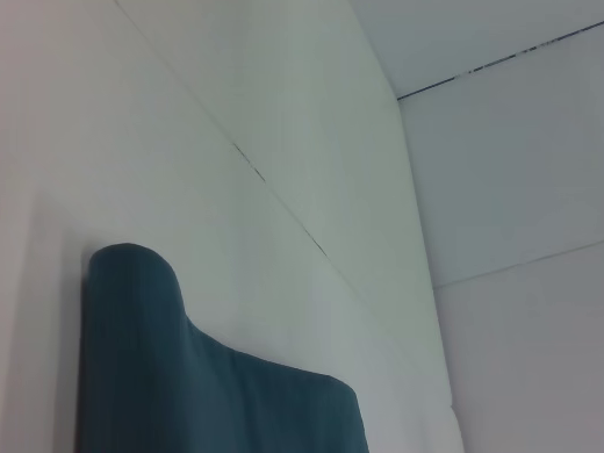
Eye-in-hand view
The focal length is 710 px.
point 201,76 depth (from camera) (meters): 0.476
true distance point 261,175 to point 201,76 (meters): 0.090
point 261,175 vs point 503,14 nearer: point 261,175
